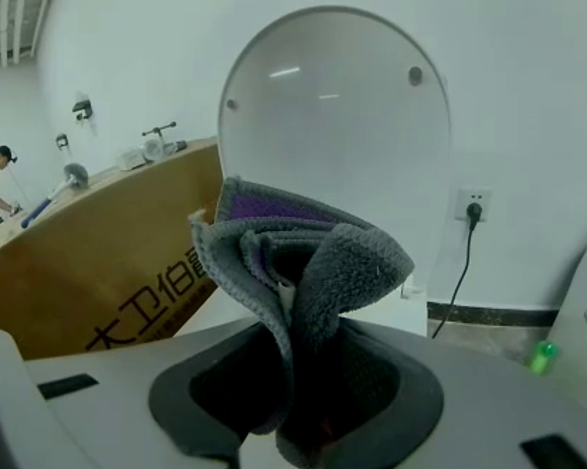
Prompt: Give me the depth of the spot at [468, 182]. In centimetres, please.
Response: Looks like 39.0 cm.

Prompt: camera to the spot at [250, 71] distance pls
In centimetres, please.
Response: I'd say 26.4 cm.

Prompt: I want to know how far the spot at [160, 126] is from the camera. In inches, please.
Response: Somewhere near 26.8 in.

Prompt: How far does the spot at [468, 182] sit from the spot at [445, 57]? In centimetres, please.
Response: roughly 27.4 cm

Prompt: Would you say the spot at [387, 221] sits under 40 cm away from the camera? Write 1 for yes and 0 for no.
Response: 1

